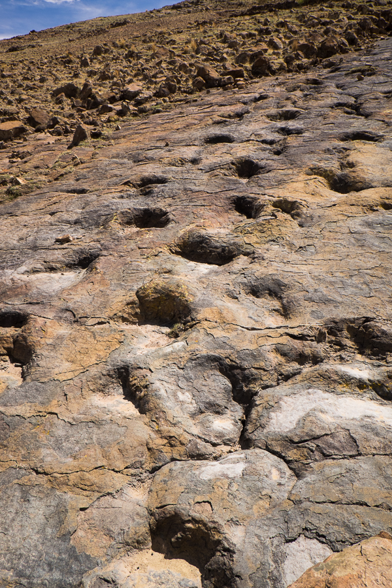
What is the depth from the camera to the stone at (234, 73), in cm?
733.2
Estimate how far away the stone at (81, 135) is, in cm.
576.6
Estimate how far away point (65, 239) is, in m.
3.55
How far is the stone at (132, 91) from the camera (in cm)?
730.5
